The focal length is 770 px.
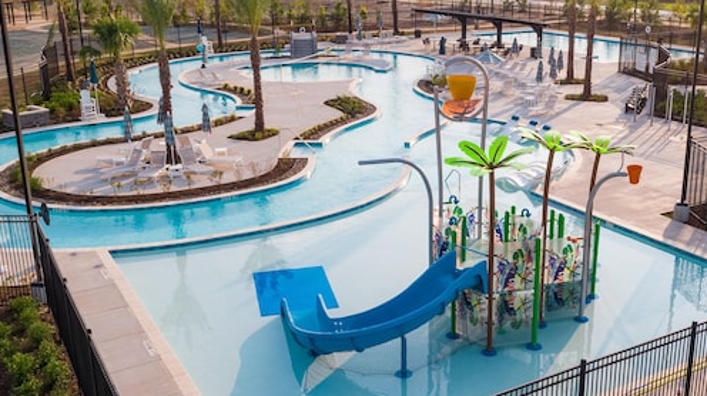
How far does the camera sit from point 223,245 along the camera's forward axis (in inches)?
792

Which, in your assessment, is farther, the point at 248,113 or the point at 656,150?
the point at 248,113

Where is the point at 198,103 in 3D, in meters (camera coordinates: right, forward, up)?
(-7.41, 37.36, 4.55)

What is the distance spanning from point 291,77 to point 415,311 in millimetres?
31481

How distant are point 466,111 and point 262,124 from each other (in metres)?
13.6

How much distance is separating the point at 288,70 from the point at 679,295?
32.8 m

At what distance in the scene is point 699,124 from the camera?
29.7m

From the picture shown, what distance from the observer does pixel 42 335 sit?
1410 centimetres

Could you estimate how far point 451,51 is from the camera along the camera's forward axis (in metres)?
48.7

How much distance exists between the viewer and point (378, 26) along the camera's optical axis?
57154 mm

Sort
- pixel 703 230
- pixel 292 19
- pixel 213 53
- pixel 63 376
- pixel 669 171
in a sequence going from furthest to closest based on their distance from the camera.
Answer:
pixel 292 19
pixel 213 53
pixel 669 171
pixel 703 230
pixel 63 376

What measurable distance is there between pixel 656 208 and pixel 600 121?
407 inches

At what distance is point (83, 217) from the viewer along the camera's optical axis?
22.1m

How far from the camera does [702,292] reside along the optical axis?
55.1 feet

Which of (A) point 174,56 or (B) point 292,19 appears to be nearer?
(A) point 174,56

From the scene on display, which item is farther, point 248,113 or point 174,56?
point 174,56

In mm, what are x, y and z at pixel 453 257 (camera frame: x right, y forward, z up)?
(1933, 14821, -1137)

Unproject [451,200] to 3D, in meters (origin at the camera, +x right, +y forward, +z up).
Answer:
(2.27, 17.89, -0.05)

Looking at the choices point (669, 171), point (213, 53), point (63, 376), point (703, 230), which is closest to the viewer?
point (63, 376)

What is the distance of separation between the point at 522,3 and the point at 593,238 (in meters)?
50.6

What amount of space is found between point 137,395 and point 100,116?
23.0 metres

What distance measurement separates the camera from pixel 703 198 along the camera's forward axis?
69.6 ft

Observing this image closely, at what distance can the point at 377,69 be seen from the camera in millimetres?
45368
